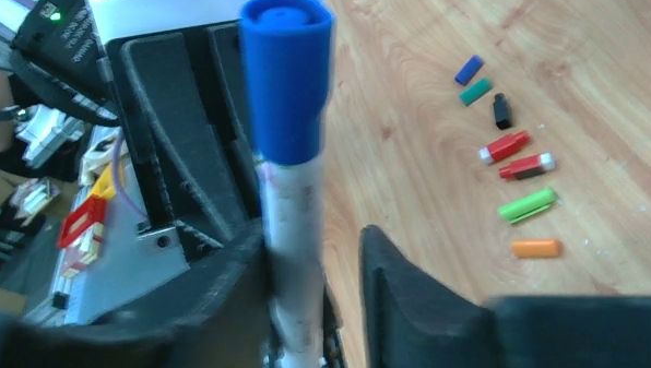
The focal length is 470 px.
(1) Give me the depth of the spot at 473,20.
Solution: approximately 48.8cm
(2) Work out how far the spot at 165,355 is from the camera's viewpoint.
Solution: approximately 6.0cm
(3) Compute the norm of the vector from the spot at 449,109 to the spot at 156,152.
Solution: approximately 32.9cm
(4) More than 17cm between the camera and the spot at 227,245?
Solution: no
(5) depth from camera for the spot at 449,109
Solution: approximately 45.3cm
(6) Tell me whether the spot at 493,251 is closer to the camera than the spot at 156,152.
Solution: no
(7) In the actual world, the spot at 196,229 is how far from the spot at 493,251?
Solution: approximately 24.5cm
